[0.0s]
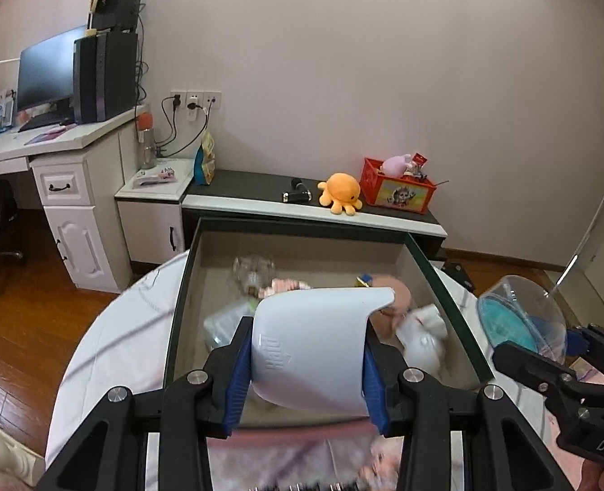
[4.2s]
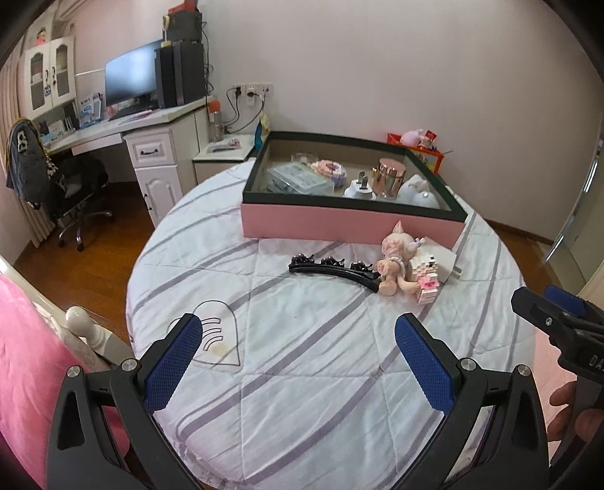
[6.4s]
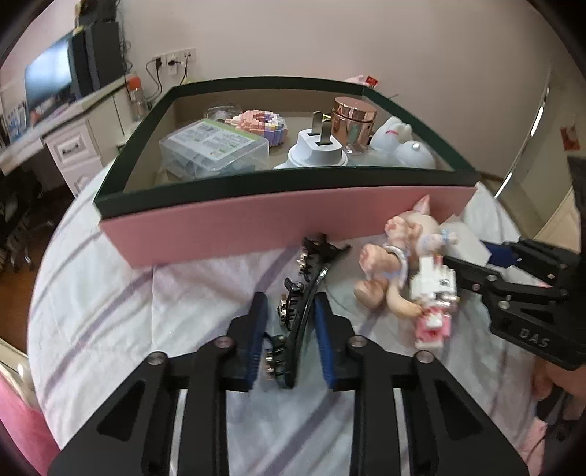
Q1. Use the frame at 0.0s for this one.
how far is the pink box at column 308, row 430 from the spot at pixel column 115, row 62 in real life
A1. 1248 millimetres.

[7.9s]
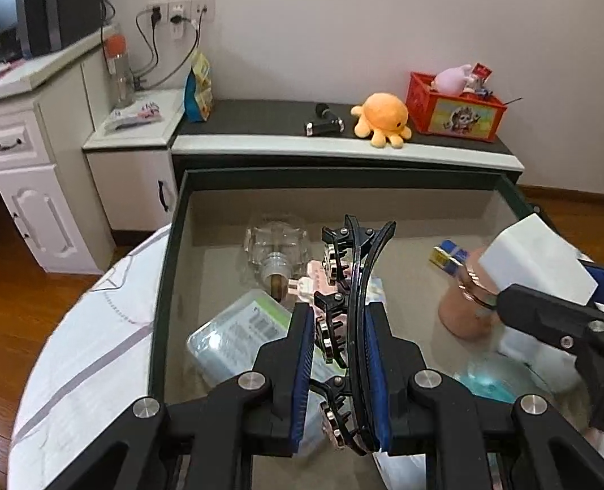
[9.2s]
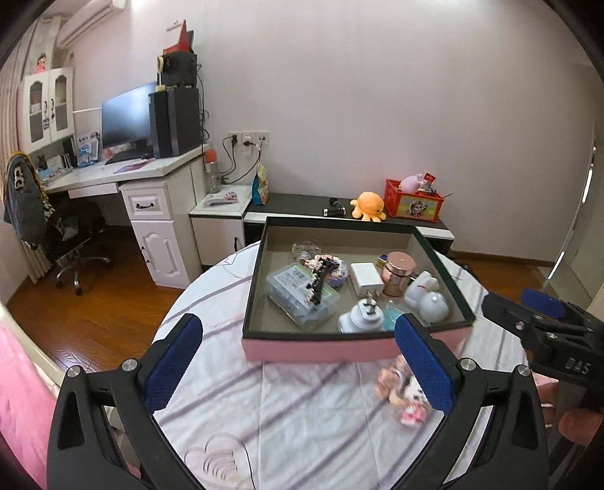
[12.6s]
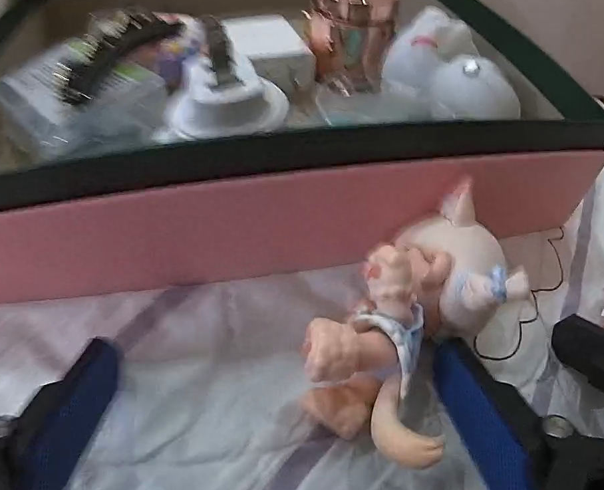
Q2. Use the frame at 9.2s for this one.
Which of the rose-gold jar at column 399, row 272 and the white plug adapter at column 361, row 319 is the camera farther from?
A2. The rose-gold jar.

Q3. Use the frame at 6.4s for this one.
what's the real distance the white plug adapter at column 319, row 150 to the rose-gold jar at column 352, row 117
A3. 111 millimetres.

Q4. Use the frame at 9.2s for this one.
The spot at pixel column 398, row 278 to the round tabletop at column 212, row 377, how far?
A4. 274 millimetres.

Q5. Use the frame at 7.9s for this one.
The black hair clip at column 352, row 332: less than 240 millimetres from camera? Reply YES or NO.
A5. YES.

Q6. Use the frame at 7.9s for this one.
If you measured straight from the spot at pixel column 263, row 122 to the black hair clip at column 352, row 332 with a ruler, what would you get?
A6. 1062 millimetres.

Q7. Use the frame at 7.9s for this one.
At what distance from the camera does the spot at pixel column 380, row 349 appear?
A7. 93 millimetres.

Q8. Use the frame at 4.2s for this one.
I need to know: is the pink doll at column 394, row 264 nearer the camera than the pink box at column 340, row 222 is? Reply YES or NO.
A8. YES.

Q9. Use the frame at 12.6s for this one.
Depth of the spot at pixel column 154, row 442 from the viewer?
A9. 102 millimetres.

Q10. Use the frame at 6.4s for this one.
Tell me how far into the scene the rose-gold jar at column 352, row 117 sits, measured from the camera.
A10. 191 millimetres.

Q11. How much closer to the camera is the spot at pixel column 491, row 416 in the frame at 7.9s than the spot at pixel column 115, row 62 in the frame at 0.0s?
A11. 653 millimetres.

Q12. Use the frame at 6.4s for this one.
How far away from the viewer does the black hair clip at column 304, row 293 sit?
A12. 118 millimetres.

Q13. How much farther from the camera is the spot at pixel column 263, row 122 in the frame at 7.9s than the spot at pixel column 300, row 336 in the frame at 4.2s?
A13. 897 millimetres.

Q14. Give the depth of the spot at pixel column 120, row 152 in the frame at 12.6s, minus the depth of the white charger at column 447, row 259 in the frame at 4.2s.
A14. -141 millimetres.

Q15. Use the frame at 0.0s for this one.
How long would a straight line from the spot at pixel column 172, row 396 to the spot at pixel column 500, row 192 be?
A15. 2028 millimetres.

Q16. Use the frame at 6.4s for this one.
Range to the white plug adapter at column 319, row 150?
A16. 118 millimetres.

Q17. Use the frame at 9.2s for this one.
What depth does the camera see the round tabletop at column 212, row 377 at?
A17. 213 millimetres.

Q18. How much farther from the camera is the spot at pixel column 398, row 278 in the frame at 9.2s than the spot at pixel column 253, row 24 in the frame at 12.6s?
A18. 100 millimetres.

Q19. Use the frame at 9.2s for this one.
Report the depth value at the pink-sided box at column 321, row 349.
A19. 222 millimetres.

